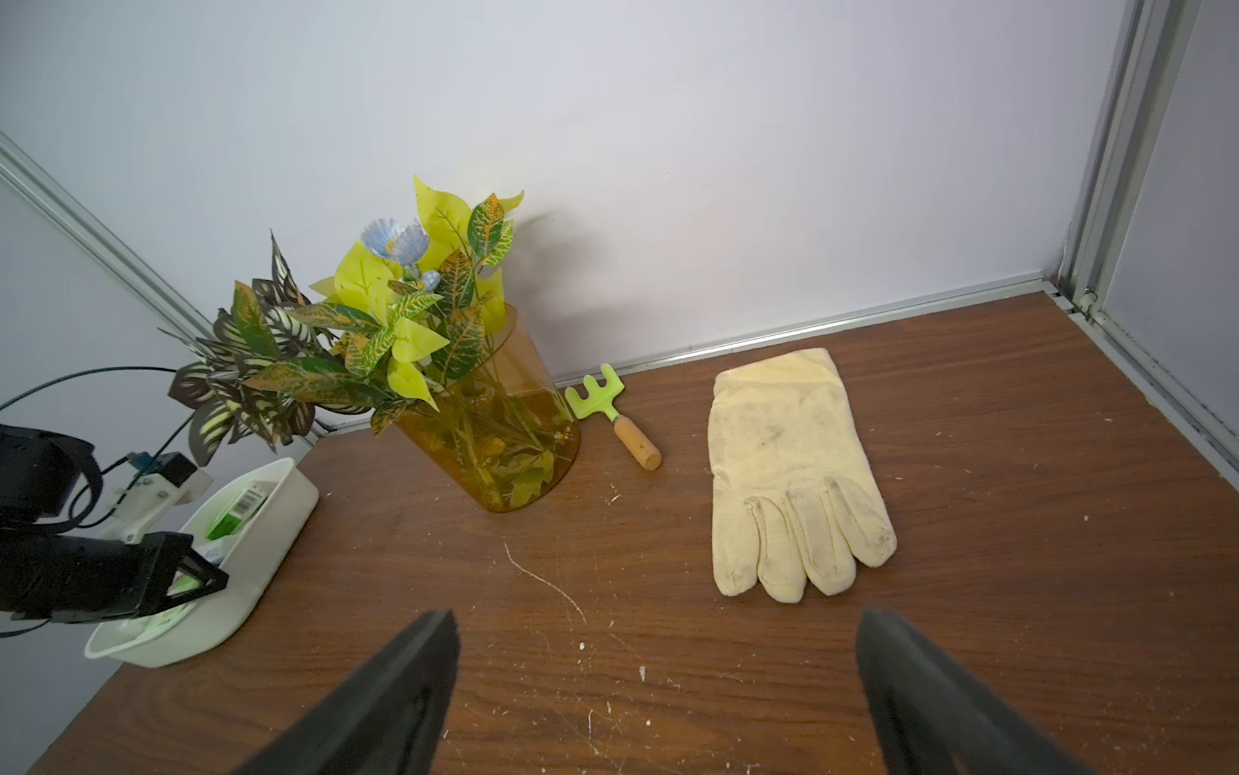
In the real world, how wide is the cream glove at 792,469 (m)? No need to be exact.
about 0.13m
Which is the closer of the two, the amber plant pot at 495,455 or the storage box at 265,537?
the amber plant pot
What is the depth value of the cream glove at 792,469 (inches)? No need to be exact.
about 15in
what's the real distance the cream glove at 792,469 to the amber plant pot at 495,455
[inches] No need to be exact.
about 11in
